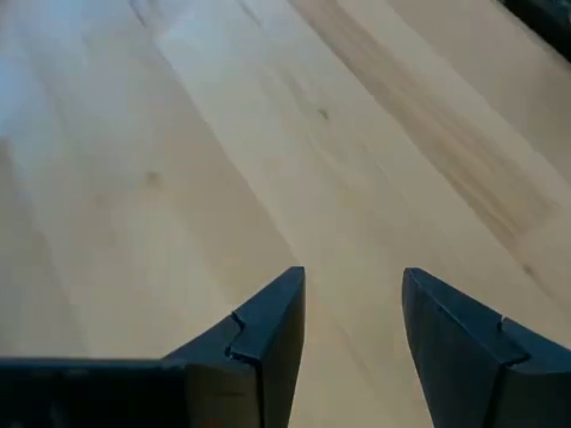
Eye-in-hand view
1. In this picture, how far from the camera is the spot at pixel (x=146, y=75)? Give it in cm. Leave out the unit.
30.6
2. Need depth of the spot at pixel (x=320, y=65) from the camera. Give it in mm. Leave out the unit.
256
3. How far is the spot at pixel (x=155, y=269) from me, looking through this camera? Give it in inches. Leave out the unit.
10.1
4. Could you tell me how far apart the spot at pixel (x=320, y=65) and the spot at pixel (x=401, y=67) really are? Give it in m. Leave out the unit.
0.053
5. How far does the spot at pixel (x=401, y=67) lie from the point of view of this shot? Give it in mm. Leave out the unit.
235
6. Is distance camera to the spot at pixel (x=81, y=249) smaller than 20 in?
yes
